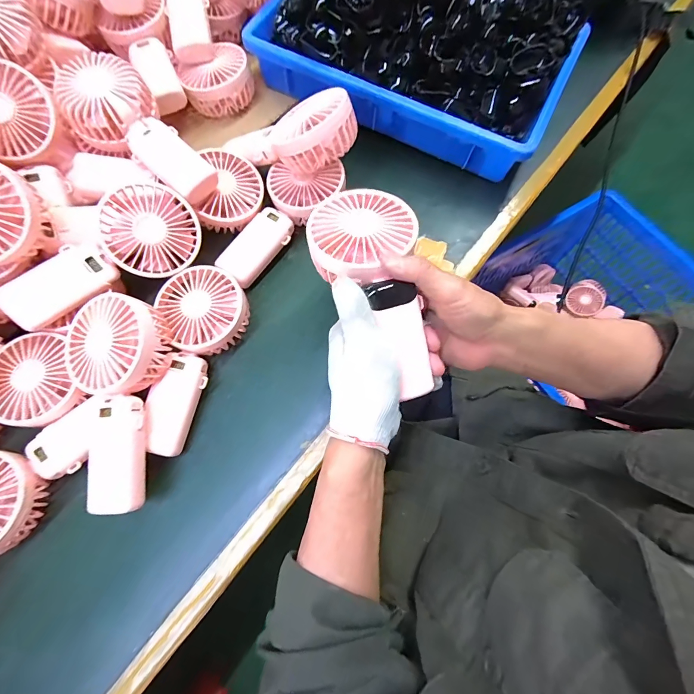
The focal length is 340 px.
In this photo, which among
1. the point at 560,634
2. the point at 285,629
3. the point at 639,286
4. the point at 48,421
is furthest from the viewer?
the point at 639,286

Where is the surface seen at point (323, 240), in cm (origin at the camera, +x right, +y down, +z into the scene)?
(-1.8, -8.2, 26.2)

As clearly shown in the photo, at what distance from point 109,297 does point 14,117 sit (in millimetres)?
211

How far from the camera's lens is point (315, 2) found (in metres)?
0.388

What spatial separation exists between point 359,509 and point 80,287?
320mm

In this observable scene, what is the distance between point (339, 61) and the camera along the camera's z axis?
0.402 m

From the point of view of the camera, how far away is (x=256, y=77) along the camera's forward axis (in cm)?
45.9

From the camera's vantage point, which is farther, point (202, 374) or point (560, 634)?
point (202, 374)

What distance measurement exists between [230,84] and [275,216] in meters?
0.180

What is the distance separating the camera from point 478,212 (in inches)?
17.28

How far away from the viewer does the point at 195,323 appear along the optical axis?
0.325 metres

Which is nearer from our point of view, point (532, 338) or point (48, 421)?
point (532, 338)

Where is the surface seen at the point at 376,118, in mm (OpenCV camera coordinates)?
(36, -276, 410)

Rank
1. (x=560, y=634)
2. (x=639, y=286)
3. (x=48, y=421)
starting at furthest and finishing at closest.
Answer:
(x=639, y=286)
(x=48, y=421)
(x=560, y=634)

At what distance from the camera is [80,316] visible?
0.998 feet

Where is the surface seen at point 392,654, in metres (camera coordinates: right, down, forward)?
(0.031, 0.210, 0.231)

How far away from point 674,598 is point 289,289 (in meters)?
0.358

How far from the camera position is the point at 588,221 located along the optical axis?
870 mm

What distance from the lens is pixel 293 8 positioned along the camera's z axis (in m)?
0.389

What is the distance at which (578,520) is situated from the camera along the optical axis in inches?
8.93

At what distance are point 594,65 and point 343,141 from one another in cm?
51.4

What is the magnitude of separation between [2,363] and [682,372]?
0.597 m

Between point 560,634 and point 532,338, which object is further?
point 532,338
